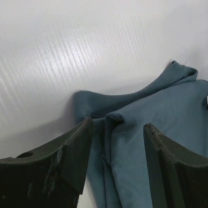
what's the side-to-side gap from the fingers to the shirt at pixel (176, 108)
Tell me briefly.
8.5 cm right, more or less.
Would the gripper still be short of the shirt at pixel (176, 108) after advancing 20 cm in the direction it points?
no
